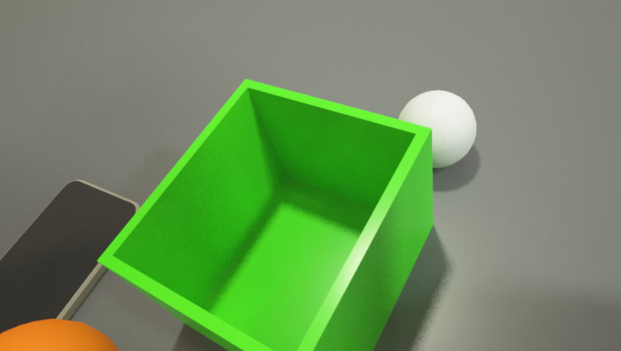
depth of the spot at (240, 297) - 0.244 m
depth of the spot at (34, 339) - 0.188 m
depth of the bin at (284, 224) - 0.264 m
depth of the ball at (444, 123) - 0.234 m
